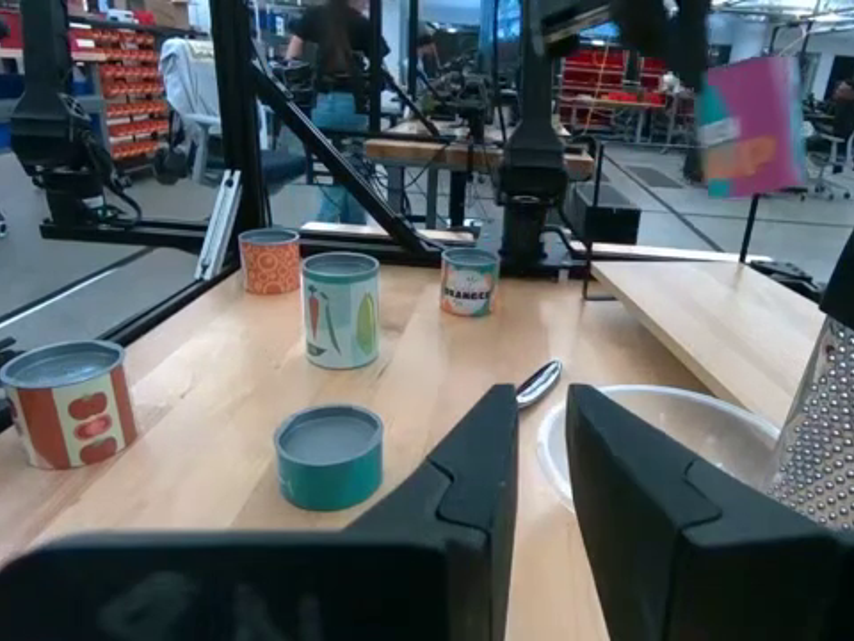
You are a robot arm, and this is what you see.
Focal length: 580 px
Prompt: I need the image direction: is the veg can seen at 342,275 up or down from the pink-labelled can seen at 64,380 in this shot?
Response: up

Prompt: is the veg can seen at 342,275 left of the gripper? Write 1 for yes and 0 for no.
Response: 1

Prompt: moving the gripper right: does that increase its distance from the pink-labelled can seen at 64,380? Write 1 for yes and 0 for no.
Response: 1

